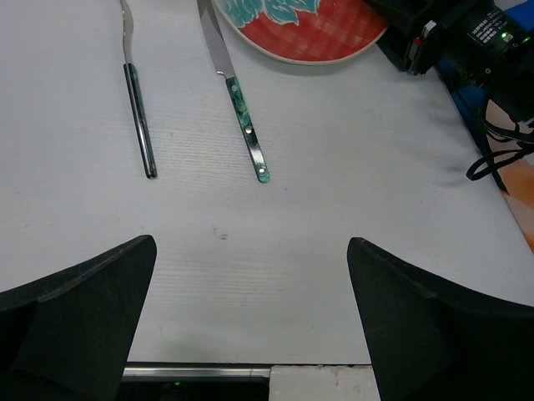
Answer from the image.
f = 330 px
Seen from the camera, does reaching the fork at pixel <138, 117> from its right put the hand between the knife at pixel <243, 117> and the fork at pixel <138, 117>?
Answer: yes
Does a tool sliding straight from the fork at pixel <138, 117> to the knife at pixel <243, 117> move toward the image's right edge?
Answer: yes
